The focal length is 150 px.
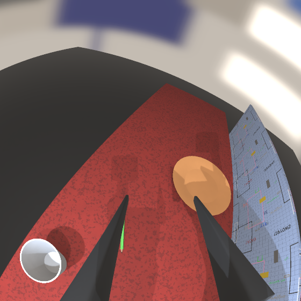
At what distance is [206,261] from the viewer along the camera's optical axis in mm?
344

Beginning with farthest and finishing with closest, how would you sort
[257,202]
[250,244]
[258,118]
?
[258,118], [257,202], [250,244]

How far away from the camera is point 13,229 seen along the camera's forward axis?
702 mm

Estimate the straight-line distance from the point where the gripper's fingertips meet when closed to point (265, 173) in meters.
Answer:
0.70

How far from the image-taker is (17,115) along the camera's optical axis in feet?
4.69

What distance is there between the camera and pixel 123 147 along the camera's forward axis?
56.0 cm

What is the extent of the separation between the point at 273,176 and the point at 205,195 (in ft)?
1.17

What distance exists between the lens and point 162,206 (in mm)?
441

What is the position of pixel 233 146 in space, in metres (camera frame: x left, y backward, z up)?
(-0.658, -1.080, 0.028)

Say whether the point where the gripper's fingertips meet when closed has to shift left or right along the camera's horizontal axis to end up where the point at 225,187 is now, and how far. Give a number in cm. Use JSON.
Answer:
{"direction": "right", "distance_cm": 29.5}

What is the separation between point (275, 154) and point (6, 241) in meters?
1.79

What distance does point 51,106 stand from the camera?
5.695 feet

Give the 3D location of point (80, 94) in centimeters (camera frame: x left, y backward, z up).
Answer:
(109.7, -210.6, 88.5)

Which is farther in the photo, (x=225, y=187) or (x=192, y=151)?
(x=192, y=151)

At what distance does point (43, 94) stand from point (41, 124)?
30.59 inches

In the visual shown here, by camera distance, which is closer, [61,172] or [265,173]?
[265,173]

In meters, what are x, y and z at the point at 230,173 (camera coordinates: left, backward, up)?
(-0.374, -0.638, -0.109)

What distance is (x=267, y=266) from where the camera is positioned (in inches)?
11.52

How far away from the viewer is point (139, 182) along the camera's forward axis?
0.48m

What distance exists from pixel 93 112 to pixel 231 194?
1852 mm

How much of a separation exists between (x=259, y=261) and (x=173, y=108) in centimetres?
89.3

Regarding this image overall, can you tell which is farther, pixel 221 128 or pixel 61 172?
pixel 61 172

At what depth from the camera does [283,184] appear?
0.43 metres

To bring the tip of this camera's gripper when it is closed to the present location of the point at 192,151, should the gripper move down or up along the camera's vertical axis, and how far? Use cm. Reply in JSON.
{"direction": "up", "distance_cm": 3.9}

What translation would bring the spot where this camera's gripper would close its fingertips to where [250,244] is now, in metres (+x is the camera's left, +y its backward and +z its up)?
(-0.401, -0.307, -0.344)

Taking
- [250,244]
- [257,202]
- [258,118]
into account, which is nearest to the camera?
[250,244]

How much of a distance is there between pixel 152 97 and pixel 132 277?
35.80 inches
